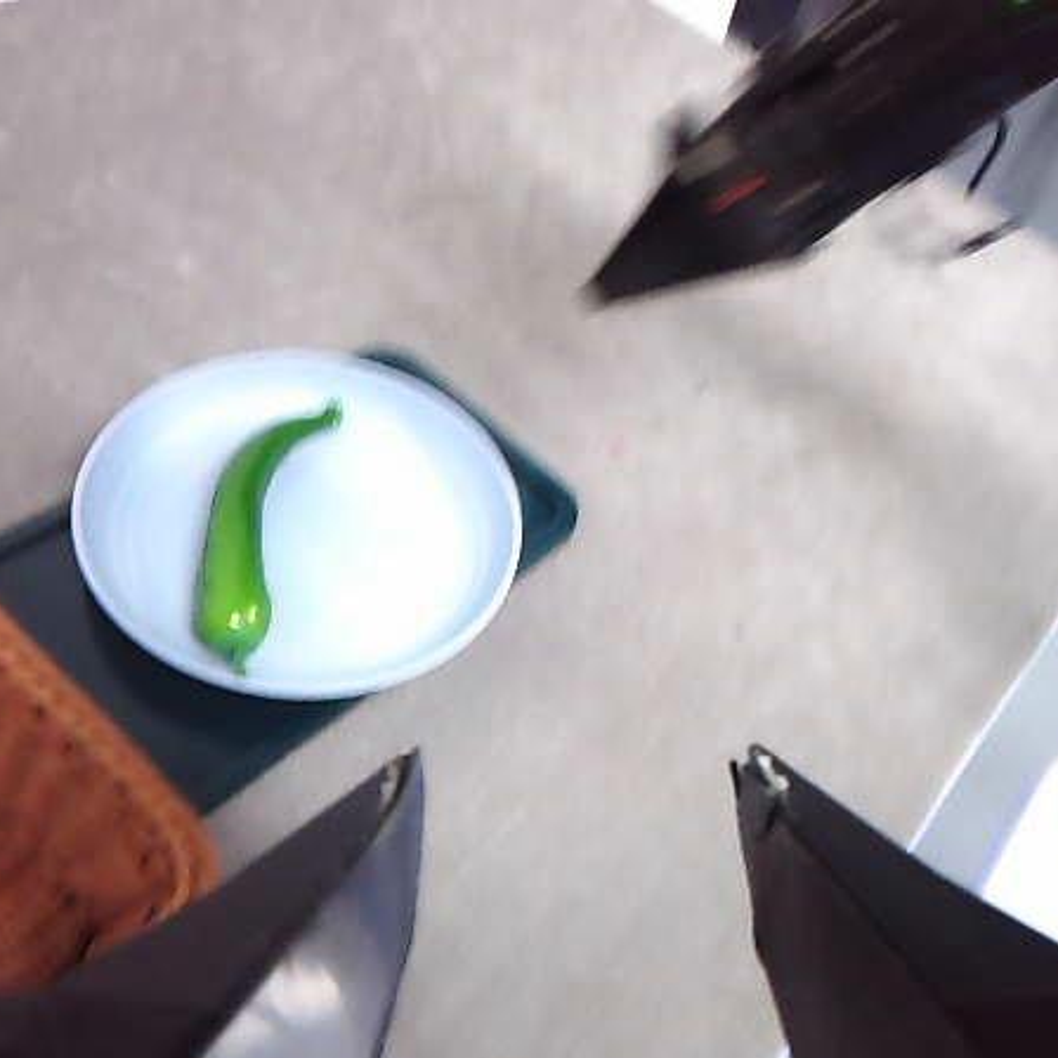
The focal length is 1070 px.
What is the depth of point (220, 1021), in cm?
7.5
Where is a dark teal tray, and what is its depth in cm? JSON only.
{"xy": [213, 738], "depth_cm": 45.6}
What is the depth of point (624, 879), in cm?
46.6
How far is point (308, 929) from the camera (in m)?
0.090
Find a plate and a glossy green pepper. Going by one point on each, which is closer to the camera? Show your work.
Plate: at (390, 513), depth ≈ 55.3 cm
Glossy green pepper: at (232, 608), depth ≈ 46.5 cm
Depths: 46.5 < 55.3
Closer to the camera: glossy green pepper
